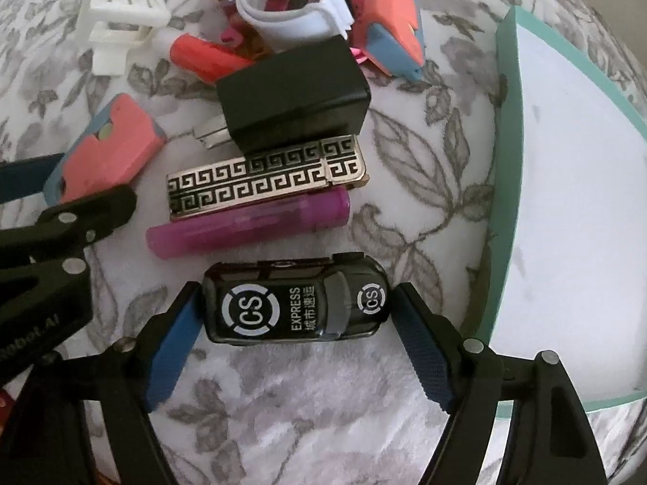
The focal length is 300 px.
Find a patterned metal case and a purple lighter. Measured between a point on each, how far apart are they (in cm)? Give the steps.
Patterned metal case: at (267, 176), depth ≈ 11.1 cm
Purple lighter: at (247, 226), depth ≈ 10.7 cm
Offset in the image plane ≈ 2.0 cm
Depth offset = 11.1 - 10.7 = 0.4 cm
Straight-line distance = √(offset in the image plane² + depth offset²) = √(2.0² + 0.4²) = 2.0 cm
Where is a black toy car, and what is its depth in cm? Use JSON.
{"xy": [295, 302], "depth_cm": 9.1}
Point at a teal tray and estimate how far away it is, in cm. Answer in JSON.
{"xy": [505, 137], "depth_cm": 11.6}
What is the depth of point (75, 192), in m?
0.106
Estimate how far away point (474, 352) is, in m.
0.062
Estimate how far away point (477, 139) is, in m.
0.130
